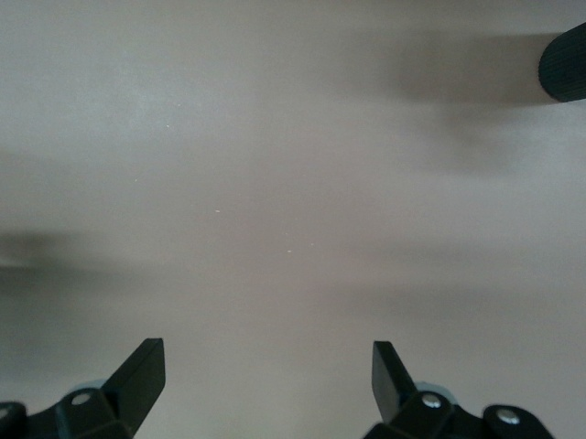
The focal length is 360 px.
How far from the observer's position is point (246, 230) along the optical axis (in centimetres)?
55.0

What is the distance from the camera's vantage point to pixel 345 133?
523 millimetres

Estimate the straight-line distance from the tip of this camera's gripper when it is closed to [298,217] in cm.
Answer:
38.8

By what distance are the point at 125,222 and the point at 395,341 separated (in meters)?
0.472

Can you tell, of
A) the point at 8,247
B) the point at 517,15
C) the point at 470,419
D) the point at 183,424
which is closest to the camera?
the point at 470,419

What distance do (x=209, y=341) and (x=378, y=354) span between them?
49.9 centimetres

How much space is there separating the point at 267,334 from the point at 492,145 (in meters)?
0.455

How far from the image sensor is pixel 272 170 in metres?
0.533

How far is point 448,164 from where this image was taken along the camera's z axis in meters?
0.531

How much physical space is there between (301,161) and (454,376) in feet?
1.447

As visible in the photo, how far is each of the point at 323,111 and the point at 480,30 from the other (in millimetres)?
247

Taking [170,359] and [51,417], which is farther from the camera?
[170,359]

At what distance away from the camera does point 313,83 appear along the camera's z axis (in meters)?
0.511

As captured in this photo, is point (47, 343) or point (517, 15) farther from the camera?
point (47, 343)

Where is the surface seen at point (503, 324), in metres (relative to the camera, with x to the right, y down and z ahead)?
(0.341, 0.170, 0.576)

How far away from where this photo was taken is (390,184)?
536mm

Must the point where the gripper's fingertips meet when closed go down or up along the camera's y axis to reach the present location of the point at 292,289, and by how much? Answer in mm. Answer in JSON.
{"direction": "down", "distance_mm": 50}

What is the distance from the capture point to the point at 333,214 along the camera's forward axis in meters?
0.545

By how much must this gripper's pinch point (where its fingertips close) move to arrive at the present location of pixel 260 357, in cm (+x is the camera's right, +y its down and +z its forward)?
(-4.7, 16.7, 42.4)

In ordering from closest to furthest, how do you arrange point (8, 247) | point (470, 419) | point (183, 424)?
point (470, 419)
point (8, 247)
point (183, 424)

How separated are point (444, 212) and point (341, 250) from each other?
0.169 m

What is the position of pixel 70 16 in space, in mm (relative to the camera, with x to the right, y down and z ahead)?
(-318, -290, 496)

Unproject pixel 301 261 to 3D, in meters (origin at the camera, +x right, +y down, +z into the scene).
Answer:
(0.010, 0.063, 0.558)

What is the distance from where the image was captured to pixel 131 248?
1.823 feet

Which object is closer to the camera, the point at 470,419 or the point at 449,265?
the point at 470,419

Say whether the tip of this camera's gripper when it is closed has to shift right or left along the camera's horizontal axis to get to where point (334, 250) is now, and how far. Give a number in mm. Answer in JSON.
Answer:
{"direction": "right", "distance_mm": 72}

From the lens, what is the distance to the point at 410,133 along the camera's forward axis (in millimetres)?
523
